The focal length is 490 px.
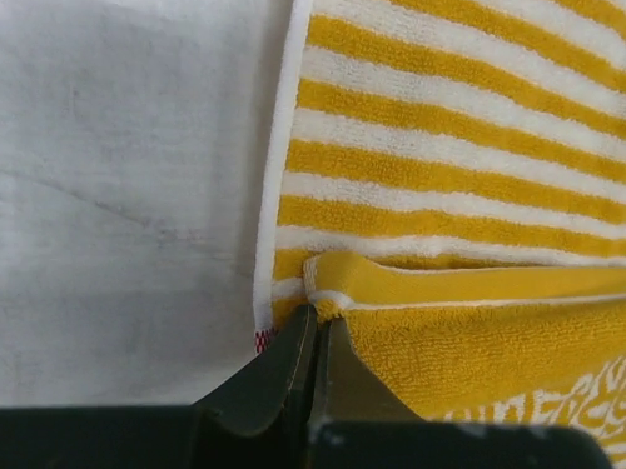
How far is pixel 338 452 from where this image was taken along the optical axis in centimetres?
3.1

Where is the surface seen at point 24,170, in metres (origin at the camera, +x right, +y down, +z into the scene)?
(-0.068, -0.015, 0.119)

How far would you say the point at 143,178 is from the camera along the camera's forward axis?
5.15 inches

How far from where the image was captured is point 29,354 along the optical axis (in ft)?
0.43

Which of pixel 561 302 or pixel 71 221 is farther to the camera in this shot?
pixel 561 302

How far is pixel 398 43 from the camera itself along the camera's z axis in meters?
0.14

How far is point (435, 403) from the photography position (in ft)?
0.55

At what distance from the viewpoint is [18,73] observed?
0.372ft

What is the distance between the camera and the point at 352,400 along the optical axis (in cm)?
7.8

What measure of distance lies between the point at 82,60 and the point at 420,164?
98mm

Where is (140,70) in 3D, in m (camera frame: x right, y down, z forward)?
(-0.042, -0.040, 0.123)

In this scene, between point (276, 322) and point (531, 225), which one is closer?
point (276, 322)

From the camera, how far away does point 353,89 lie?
0.14 m

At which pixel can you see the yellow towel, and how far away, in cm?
(501,146), 17.2 cm

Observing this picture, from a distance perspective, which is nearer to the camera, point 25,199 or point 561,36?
point 25,199

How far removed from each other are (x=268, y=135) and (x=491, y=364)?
116mm

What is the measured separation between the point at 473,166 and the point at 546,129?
35mm

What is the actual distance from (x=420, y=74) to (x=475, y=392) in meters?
0.12
